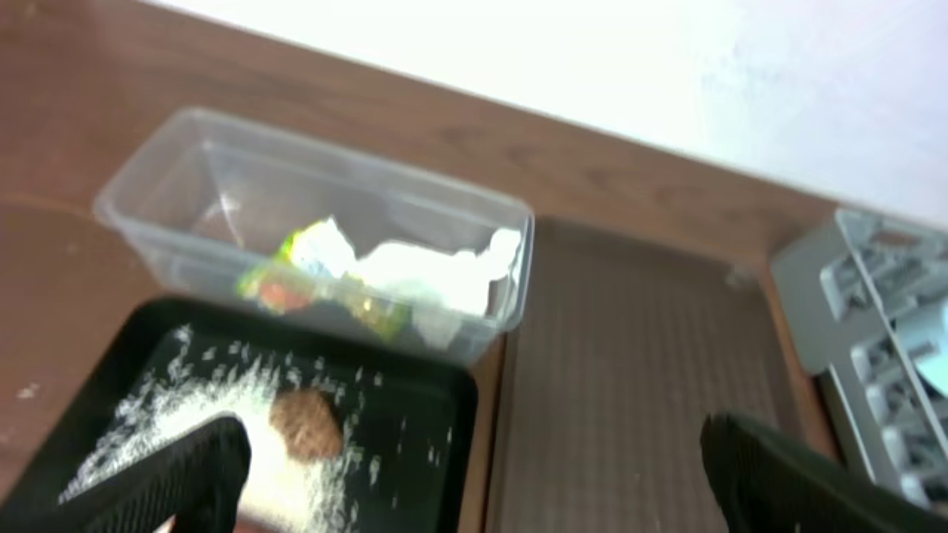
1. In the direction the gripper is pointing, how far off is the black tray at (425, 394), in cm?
24.8 cm
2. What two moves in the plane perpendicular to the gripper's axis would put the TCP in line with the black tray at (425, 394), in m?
Left: 0.044 m and down: 0.204 m
